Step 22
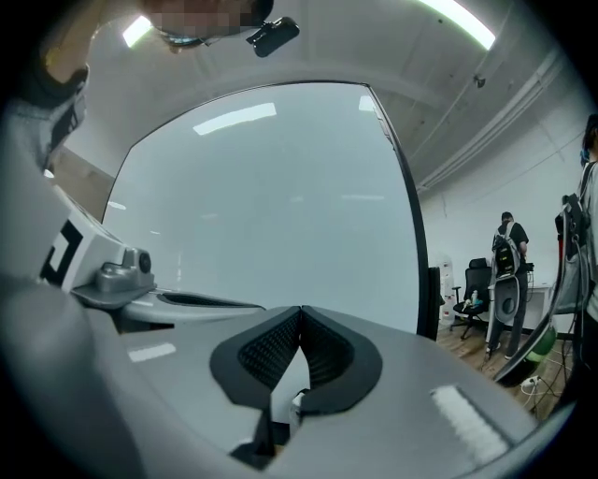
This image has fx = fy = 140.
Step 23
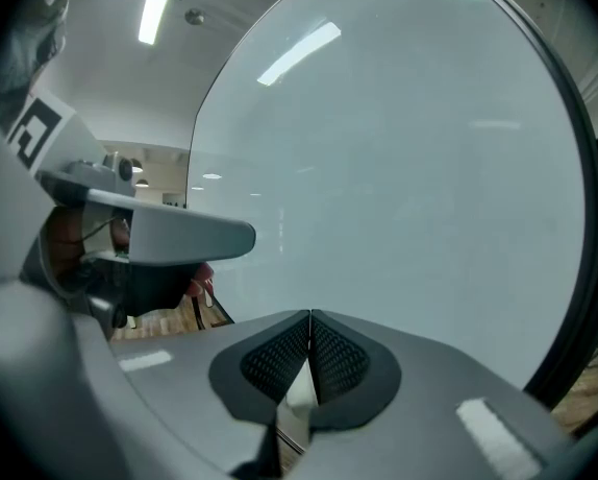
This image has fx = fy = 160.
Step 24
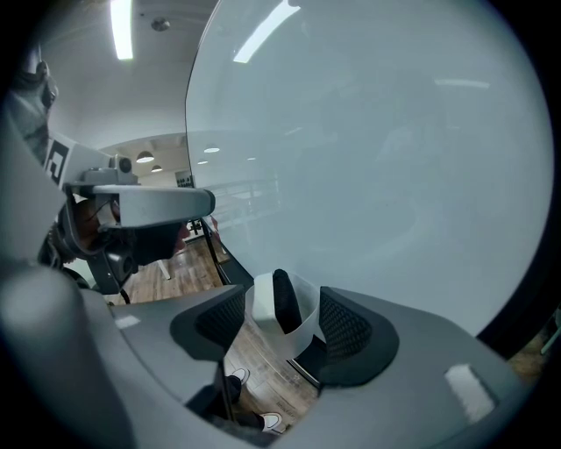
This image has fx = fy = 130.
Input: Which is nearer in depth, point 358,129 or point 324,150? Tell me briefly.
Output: It's point 358,129.
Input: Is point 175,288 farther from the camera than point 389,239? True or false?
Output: true
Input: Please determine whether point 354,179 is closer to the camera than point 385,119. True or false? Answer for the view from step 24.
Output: false
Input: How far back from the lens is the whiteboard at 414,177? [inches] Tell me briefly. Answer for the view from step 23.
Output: It's 4.0 in away.
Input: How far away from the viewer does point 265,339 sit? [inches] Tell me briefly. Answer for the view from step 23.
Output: I'd estimate 2.6 in.
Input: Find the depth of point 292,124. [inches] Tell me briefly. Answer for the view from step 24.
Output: About 4.7 in from the camera.
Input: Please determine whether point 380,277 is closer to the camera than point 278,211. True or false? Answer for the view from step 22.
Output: true
